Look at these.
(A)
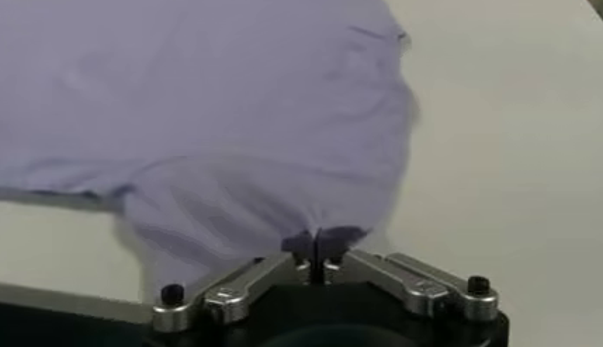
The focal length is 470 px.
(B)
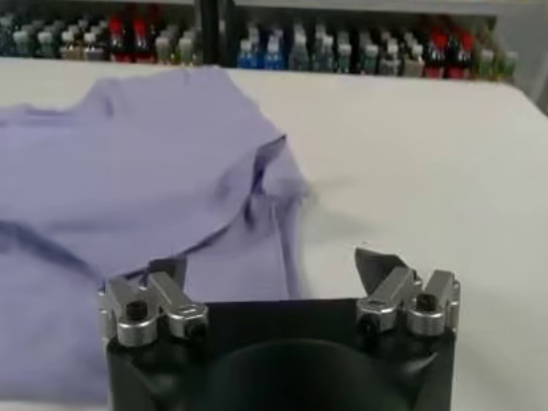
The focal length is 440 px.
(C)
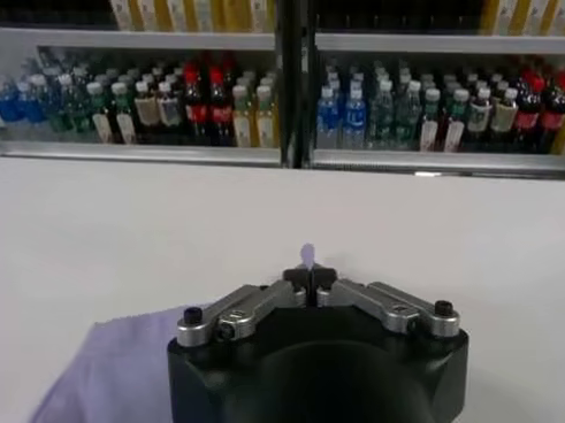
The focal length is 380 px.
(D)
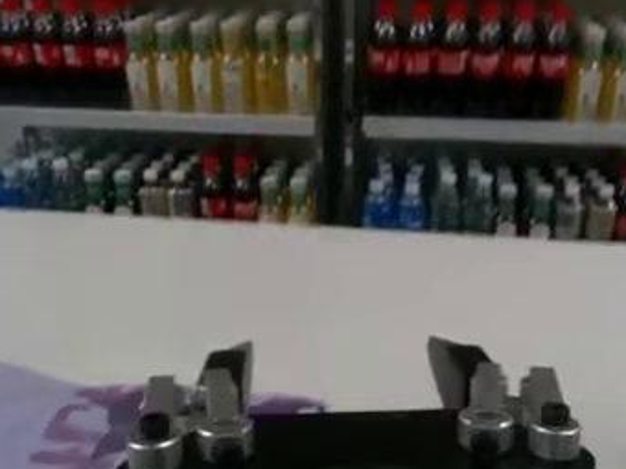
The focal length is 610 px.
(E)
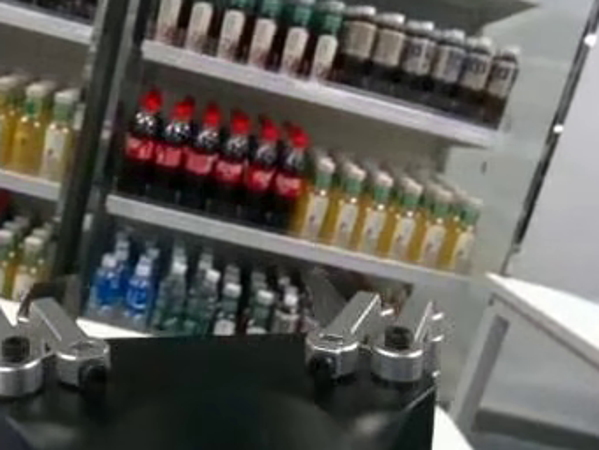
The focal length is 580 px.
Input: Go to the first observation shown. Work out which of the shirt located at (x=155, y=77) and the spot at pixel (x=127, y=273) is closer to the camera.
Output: spot at pixel (x=127, y=273)
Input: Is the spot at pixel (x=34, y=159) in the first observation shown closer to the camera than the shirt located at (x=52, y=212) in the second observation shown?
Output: no
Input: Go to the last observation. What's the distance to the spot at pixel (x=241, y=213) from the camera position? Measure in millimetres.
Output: 1377
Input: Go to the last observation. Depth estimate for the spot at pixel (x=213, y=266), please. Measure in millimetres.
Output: 1520
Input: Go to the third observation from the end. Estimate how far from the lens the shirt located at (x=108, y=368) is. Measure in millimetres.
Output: 189
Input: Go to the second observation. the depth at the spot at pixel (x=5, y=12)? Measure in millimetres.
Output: 1454
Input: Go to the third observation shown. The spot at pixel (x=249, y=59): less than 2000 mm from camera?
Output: yes
